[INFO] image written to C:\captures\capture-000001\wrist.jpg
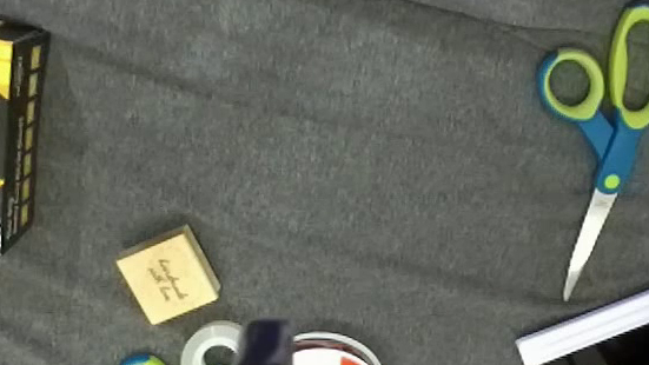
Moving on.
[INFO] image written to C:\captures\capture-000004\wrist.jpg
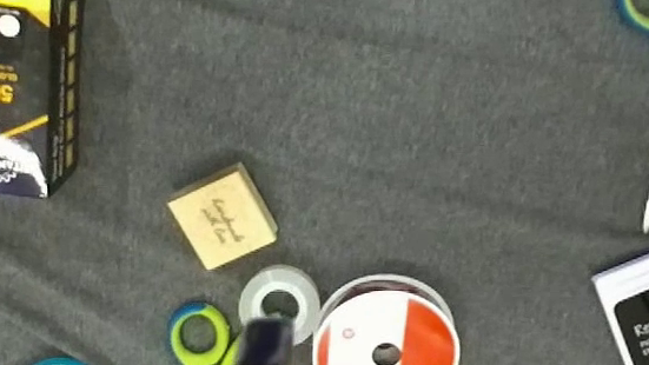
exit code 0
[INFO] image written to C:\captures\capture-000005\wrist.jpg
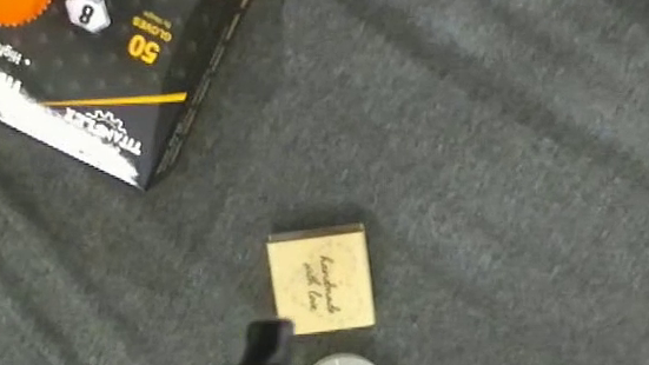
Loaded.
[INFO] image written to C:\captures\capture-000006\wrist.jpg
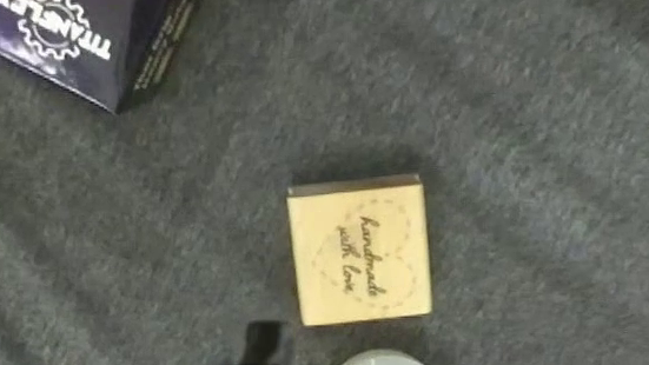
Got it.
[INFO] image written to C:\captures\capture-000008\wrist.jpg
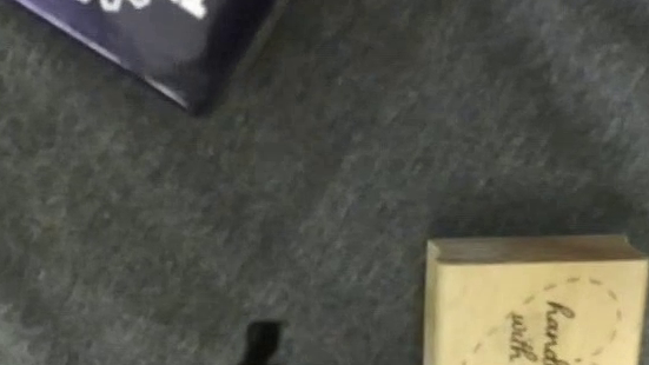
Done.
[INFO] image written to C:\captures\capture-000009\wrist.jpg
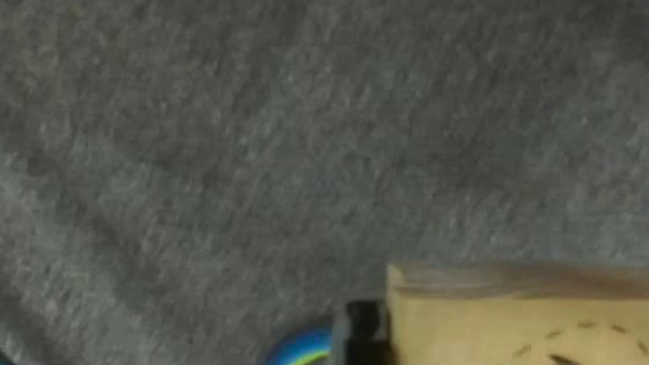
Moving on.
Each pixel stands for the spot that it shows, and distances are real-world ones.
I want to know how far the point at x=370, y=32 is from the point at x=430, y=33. about 0.6 inches
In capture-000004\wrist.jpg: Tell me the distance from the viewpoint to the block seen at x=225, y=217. about 21.1 inches
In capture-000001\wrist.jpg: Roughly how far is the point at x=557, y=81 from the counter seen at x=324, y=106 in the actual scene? about 5.9 inches
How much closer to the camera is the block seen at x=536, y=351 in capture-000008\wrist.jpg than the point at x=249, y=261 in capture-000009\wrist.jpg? 1.6 inches
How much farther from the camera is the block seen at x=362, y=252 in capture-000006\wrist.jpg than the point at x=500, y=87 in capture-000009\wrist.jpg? 3.7 inches
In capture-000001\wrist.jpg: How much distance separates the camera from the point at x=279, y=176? about 22.6 inches
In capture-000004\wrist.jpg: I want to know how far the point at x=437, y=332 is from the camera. about 22.2 inches
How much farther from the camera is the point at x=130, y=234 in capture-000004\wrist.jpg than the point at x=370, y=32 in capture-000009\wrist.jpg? 13.7 inches
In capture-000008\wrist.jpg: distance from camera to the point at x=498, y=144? about 8.3 inches
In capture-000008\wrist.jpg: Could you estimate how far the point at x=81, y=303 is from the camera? about 8.7 inches
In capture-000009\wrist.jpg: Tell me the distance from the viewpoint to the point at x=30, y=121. about 8.9 inches
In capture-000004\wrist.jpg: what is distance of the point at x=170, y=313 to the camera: about 23.0 inches
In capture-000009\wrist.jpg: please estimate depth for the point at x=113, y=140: about 8.9 inches
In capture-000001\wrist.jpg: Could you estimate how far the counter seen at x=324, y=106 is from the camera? about 22.1 inches
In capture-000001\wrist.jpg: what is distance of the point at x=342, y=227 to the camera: about 23.1 inches
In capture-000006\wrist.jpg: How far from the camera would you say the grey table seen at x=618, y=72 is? about 12.9 inches
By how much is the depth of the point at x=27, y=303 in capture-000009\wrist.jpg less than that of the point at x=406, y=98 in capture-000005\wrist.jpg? 8.0 inches
